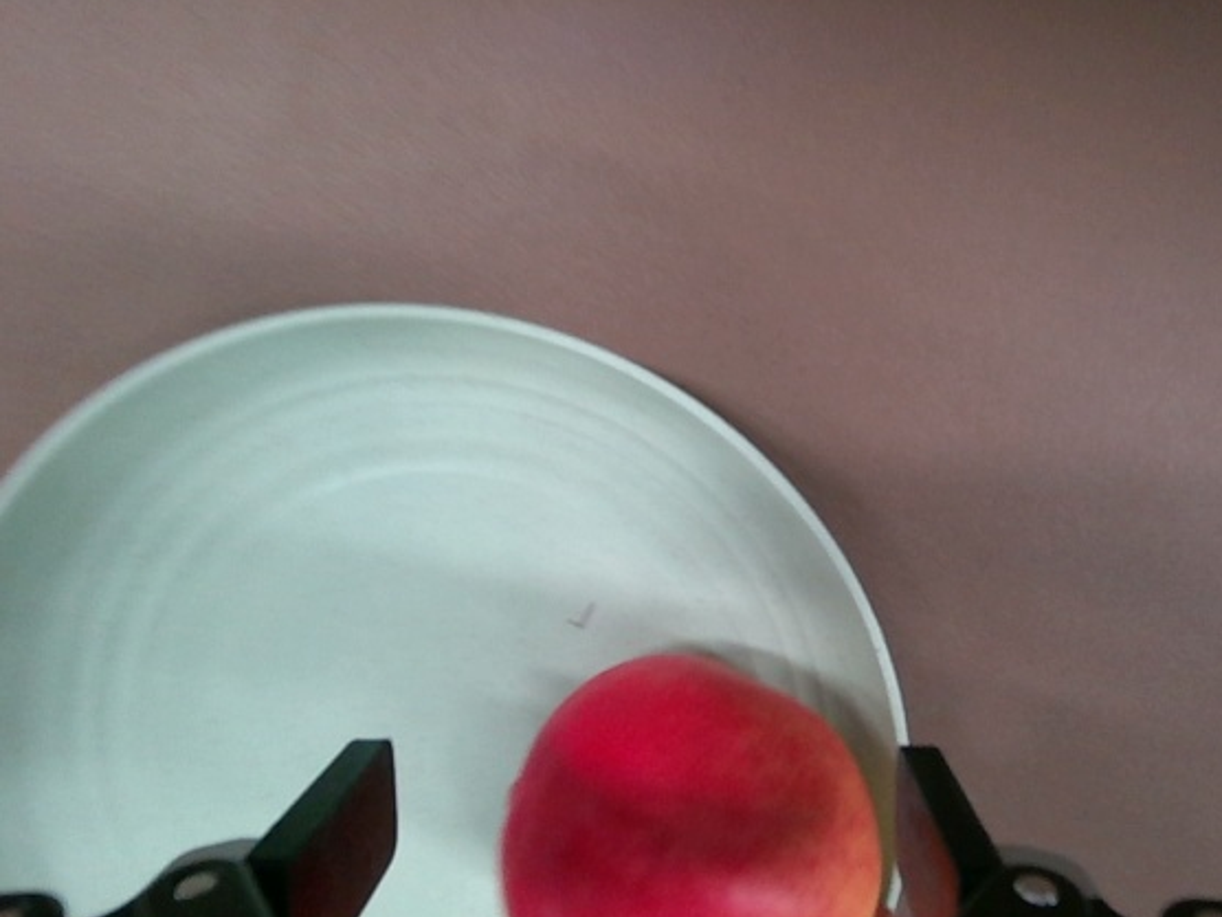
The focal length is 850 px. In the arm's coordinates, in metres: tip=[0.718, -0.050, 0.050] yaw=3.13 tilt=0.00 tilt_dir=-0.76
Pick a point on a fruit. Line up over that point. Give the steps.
Fruit: at (691, 825)
Going straight down, the gripper lands at: (652, 763)
Gap right in the picture ≈ 0.007 m
Gap up in the picture ≈ -0.006 m
Picture right, in the arm's axes = (cos(yaw), sin(yaw)) = (cos(3.13), sin(3.13)) = (-1.000, 0.012)
Picture up, in the arm's axes = (-sin(yaw), cos(yaw)) = (-0.012, -1.000)
Move = gap right × picture right + gap up × picture up = 0.007 × (-1.000, 0.012) + (-0.006) × (-0.012, -1.000) = (-0.007, 0.006) m
New position = tip + move = (0.718, -0.050) + (-0.007, 0.006) = (0.711, -0.044) m
Distance to move = √((-0.007)² + 0.006²) = 0.009 m
Already lined up (within 0.02 m)? 0.009 < 0.02, so yes
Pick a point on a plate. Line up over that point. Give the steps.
Plate: at (328, 561)
Going straight down, the gripper lands at: (652, 763)
Gap right in the picture ≈ -0.082 m
Gap up in the picture ≈ 0.029 m
Picture right, in the arm's axes = (cos(yaw), sin(yaw)) = (cos(3.13), sin(3.13)) = (-1.000, 0.012)
Picture up, in the arm's axes = (-sin(yaw), cos(yaw)) = (-0.012, -1.000)
Move = gap right × picture right + gap up × picture up = -0.082 × (-1.000, 0.012) + 0.029 × (-0.012, -1.000) = (0.082, -0.030) m
New position = tip + move = (0.718, -0.050) + (0.082, -0.030) = (0.800, -0.080) m
Distance to move = √(0.082² + (-0.030)²) = 0.087 m
Already lined up (within 0.02 m)? 0.087 ≥ 0.02, so no
